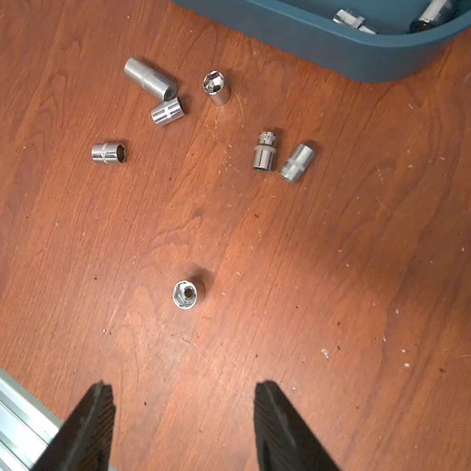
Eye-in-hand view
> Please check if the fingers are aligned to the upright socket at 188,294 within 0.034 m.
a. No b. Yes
a
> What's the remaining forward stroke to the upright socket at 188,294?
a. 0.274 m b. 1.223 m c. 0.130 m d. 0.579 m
c
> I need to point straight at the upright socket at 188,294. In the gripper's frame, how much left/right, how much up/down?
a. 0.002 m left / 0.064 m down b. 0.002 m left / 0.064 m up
a
